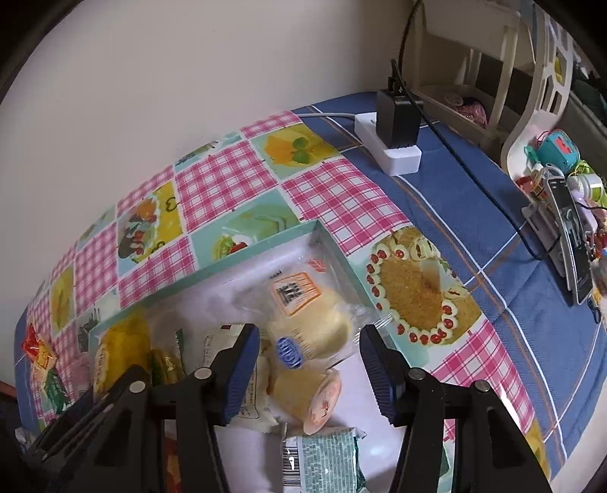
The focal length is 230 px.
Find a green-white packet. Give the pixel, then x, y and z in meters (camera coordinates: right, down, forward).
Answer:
[323,463], at (0.010, 0.127, 0.111)

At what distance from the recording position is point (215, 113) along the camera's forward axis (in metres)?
0.29

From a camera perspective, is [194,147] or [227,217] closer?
[227,217]

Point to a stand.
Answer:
(548,239)

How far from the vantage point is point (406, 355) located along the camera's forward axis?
162 mm

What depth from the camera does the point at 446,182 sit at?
239 millimetres

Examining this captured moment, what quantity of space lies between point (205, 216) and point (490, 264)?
0.32 metres

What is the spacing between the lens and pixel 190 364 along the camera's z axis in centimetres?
16.4

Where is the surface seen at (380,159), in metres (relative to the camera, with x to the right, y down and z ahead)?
(0.089, -0.131, 0.253)

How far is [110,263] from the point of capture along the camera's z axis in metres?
0.25

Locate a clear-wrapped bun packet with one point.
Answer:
(311, 326)

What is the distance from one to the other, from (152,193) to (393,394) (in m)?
0.38

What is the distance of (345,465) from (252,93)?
46.4 centimetres

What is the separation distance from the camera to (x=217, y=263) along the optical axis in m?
0.19

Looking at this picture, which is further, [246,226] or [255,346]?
[246,226]

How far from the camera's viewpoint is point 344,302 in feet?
0.46

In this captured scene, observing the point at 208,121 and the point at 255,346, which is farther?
the point at 208,121

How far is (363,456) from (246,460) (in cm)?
9.2

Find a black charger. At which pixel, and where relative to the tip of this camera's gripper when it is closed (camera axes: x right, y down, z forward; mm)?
(395, 144), offset (99, -176, 98)

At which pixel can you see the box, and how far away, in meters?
(247, 254), 0.195 meters

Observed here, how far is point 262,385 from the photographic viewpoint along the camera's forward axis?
0.15 m

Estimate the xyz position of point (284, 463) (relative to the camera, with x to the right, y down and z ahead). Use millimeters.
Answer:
(-15, 130, 113)
